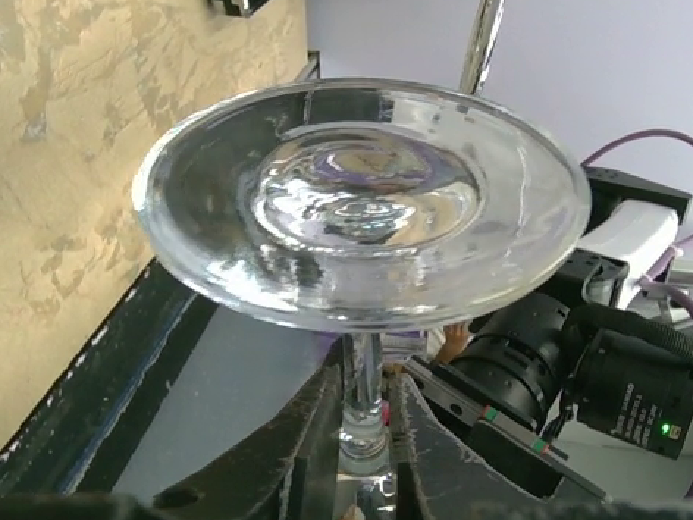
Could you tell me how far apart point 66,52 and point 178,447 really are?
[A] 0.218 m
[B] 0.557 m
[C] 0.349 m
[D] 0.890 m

C

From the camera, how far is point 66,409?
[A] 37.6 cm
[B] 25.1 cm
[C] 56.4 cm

A

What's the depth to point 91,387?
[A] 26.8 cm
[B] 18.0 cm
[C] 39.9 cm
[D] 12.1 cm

C

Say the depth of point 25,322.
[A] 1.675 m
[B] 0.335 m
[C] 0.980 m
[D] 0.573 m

B

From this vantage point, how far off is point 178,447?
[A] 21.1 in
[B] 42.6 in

A

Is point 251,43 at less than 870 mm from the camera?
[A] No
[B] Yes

B

